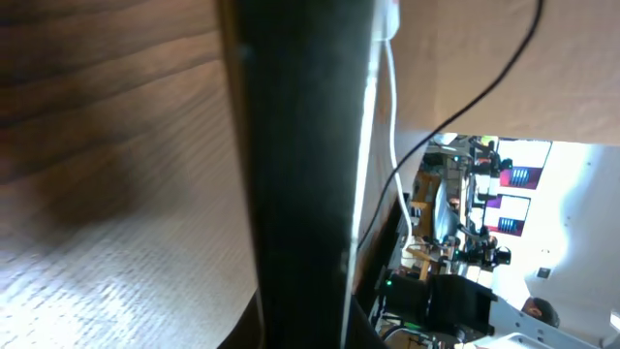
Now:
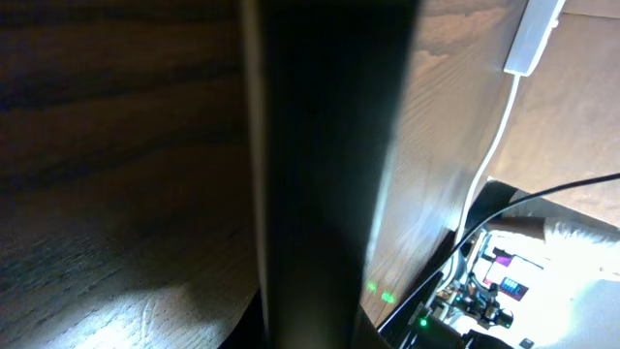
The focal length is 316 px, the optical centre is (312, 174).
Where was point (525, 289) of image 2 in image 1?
[522, 223]
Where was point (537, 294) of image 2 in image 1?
[534, 223]
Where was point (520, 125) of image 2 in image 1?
[441, 77]
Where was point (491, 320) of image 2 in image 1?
[492, 262]
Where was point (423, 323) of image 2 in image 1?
[389, 283]
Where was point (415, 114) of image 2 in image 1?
hidden
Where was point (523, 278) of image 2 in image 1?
[517, 213]
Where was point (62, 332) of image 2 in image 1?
out of view
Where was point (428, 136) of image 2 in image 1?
hidden
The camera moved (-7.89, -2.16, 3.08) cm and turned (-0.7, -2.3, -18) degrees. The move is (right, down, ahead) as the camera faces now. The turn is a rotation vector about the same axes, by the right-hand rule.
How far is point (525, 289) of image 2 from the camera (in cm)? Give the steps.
Same point in image 1: (522, 223)
Lens distortion: small
Corrected for the turn = (522, 223) rotated by (0.7, 2.3, 18) degrees = (514, 286)
Disparity in x = 514 - 525 = -11 px
Pixels from centre = 514 - 312 = 202 px
Depth = (focal length · move right - pixels from centre · move ahead) / disparity = (316 · (-7.89) - 202 · 3.08) / (-11) = (-2493.24 - 622.16) / (-11) = -3115.4 / (-11) = 283.2 cm
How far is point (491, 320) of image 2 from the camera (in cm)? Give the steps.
Same point in image 1: (492, 262)
Lens distortion: small
Corrected for the turn = (492, 262) rotated by (0.7, 2.3, 18) degrees = (472, 314)
Disparity in x = 472 - 491 = -19 px
Pixels from centre = 472 - 312 = 160 px
Depth = (focal length · move right - pixels from centre · move ahead) / disparity = (316 · (-7.89) - 160 · 3.08) / (-19) = (-2493.24 - 492.8) / (-19) = -2986.04 / (-19) = 157.2 cm
